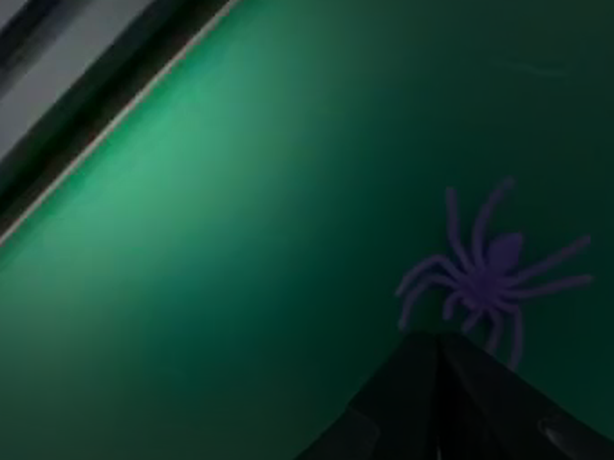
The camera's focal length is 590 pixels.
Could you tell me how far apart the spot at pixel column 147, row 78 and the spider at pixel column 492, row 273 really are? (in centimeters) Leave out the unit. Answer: 7.4
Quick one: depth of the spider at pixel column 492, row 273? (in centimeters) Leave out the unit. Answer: 10.7
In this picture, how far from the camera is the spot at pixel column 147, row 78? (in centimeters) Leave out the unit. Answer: 11.4
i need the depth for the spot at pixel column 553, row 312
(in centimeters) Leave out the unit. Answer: 10.6
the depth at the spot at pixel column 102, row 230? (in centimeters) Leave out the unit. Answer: 11.8
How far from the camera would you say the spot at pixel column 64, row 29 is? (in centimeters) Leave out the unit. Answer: 10.8
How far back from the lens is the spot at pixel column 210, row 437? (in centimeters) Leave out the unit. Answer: 11.8
